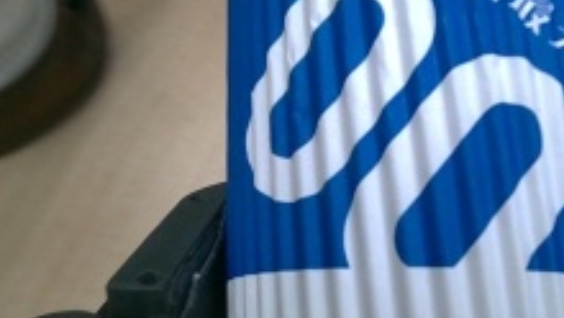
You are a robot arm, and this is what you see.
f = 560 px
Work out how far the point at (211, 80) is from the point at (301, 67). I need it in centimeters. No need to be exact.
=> Approximately 17 centimetres.
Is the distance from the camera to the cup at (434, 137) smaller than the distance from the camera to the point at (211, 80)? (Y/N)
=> Y.
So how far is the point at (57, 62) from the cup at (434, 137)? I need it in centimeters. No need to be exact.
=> Approximately 19 centimetres.
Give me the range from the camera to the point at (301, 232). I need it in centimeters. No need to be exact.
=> Approximately 6 centimetres.
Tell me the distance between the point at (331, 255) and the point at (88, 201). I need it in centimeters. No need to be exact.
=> Approximately 15 centimetres.
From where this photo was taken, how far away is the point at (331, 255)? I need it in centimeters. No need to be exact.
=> Approximately 6 centimetres.
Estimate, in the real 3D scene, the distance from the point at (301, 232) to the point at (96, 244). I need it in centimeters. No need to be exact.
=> Approximately 14 centimetres.
